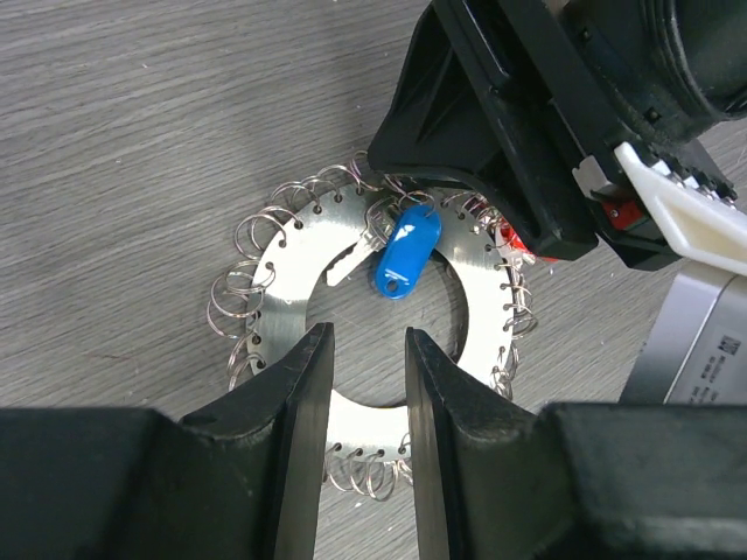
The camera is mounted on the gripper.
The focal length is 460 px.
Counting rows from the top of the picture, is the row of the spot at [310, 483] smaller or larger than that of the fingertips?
Larger.
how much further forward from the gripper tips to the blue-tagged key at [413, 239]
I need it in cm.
About 7.6 cm.
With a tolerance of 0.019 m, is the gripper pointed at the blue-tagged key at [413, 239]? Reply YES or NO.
NO
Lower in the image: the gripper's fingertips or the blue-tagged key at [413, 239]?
The gripper's fingertips.
